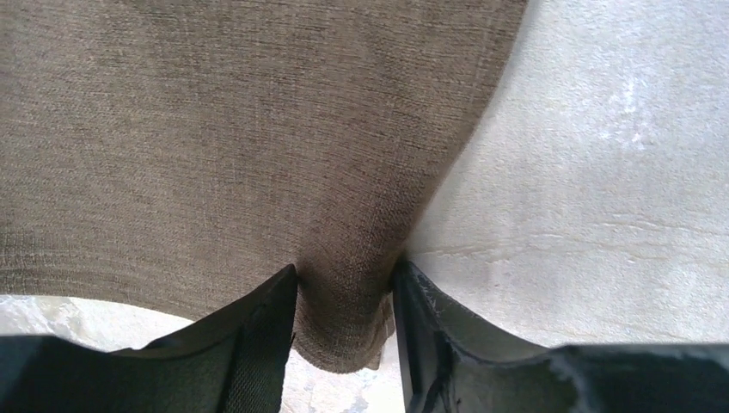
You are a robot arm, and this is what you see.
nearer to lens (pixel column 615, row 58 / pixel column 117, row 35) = Pixel column 615, row 58.
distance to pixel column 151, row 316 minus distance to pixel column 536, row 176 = 7 centimetres.
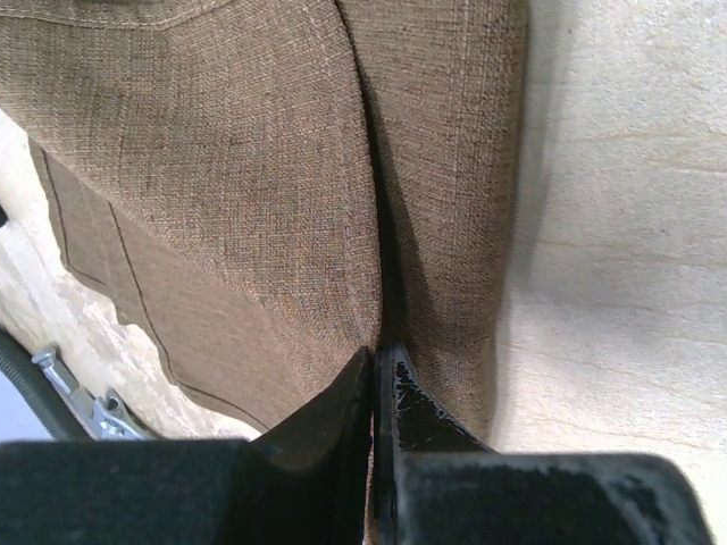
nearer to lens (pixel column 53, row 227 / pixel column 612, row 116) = Pixel column 612, row 116.
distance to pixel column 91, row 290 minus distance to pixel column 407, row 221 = 19 centimetres.
